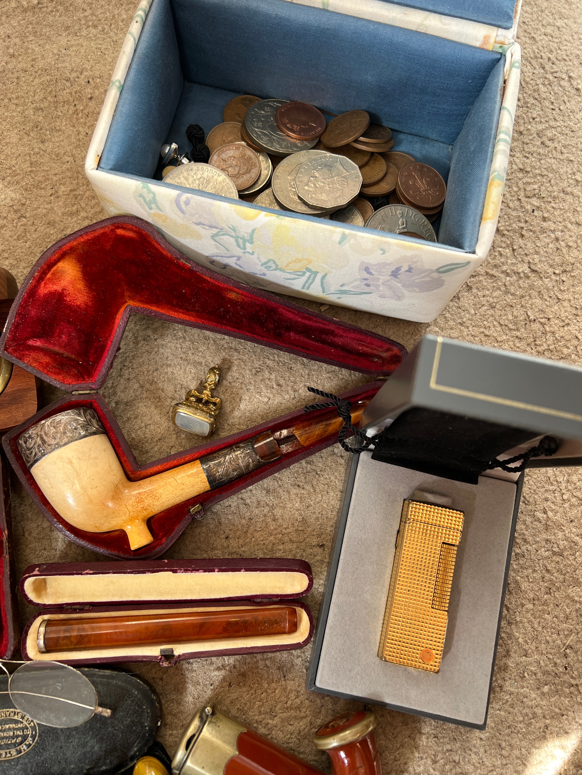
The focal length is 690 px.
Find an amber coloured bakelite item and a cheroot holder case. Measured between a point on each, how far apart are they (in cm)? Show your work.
Amber coloured bakelite item: at (164, 627), depth ≈ 26.0 cm
Cheroot holder case: at (167, 597), depth ≈ 26.3 cm
Gap across the image ≈ 1.0 cm
Depth gap = 26.3 - 26.0 = 0.3 cm
Straight-line distance = √(gap across the image² + depth gap²) = √(1.0² + 0.3²) = 1.0 cm
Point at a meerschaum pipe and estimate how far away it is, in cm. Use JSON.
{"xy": [133, 504], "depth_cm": 27.1}
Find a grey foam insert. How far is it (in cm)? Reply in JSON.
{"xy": [373, 583], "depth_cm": 26.8}
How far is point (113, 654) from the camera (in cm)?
25.7
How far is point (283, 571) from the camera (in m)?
0.267
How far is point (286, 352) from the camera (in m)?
0.304
